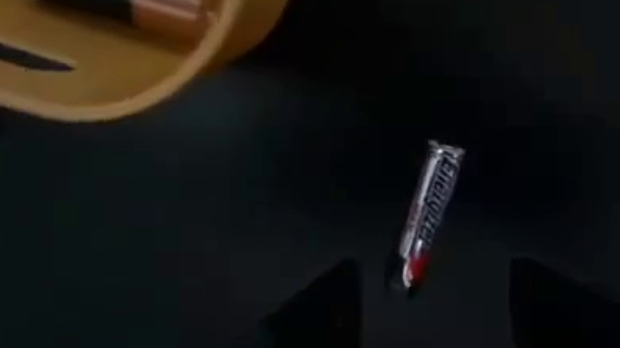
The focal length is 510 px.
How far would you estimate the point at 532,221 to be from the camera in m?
0.137

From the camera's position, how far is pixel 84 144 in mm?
163

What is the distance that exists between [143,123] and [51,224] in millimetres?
46

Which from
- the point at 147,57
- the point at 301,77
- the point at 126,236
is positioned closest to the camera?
the point at 147,57

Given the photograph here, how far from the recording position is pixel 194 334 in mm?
169

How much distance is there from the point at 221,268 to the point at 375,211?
0.167 feet

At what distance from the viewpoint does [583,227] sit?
0.134 meters

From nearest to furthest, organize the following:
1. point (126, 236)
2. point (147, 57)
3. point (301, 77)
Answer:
point (147, 57) < point (301, 77) < point (126, 236)

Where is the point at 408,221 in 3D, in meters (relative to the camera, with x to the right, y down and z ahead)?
(0.028, 0.013, 0.142)

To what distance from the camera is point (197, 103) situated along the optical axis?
0.152m

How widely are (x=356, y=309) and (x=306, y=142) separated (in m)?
0.067

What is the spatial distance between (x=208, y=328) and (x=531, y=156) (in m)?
0.111

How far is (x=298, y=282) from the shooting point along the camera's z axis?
0.514 feet

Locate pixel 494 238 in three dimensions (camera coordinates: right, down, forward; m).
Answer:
(0.052, 0.018, 0.140)

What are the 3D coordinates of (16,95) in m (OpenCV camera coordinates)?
(-0.049, -0.013, 0.094)

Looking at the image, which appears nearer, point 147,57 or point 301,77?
point 147,57

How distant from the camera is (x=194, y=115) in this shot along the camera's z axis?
0.502ft

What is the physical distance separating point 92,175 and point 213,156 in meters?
0.039

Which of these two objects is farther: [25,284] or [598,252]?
[25,284]

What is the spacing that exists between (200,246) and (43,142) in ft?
0.183

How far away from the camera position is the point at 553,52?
0.127 metres

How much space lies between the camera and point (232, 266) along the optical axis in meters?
0.160

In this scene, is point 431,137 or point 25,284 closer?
point 431,137
